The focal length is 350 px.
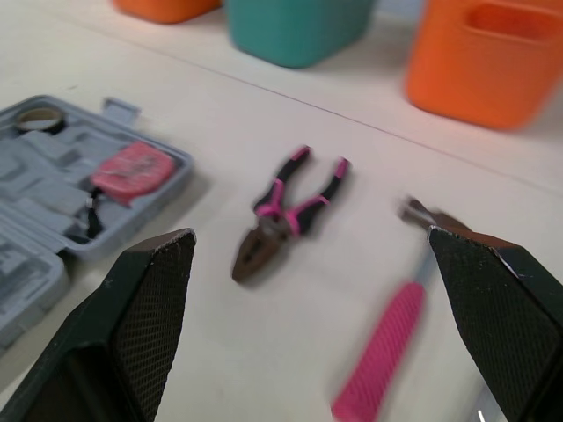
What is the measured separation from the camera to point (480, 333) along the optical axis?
0.08 m

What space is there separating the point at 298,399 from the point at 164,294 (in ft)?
0.47

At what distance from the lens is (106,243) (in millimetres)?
235

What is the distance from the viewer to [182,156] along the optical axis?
0.982ft

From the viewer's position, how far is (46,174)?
0.942ft

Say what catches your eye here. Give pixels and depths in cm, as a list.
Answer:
- hammer (387, 352): 19.7 cm
- pliers (288, 214): 26.7 cm

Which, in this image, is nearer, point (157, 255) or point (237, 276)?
point (157, 255)

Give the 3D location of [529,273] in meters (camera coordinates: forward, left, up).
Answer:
(0.066, -0.048, -0.012)

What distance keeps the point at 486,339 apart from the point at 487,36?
36.8cm

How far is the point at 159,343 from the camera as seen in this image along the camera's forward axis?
72mm

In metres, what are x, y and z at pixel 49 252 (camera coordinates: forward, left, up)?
(0.219, 0.149, -0.026)

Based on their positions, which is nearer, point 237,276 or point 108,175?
point 237,276

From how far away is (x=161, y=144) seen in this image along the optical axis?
0.31 meters

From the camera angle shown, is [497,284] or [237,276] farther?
[237,276]

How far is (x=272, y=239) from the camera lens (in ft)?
0.82

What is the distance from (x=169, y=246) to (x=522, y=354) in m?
0.08

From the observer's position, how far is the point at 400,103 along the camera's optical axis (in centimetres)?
43.7

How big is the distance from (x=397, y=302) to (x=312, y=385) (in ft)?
0.24
